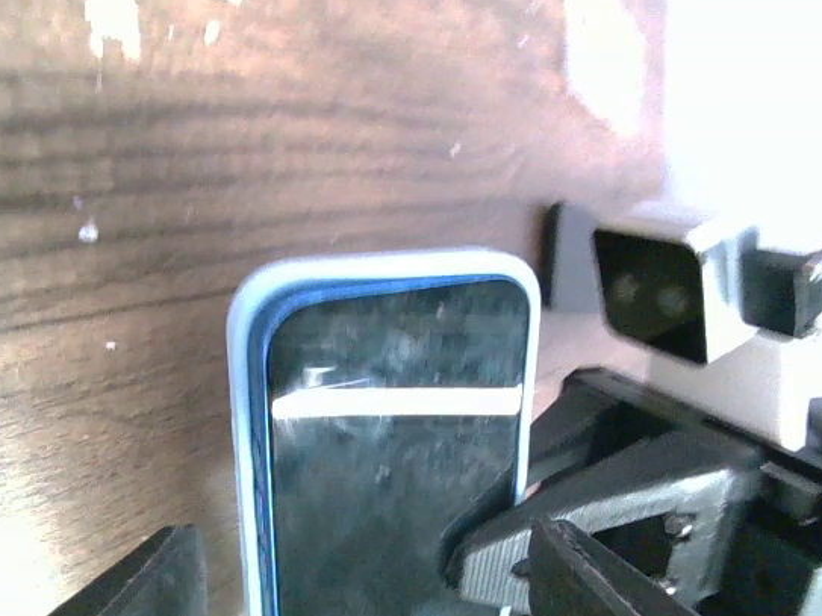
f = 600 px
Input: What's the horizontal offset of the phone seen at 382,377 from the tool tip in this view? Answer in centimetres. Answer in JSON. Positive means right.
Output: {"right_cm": 0.3}
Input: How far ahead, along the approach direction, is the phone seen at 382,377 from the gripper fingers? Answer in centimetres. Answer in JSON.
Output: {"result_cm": 3.7}
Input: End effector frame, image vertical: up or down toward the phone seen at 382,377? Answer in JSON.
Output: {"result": "up"}
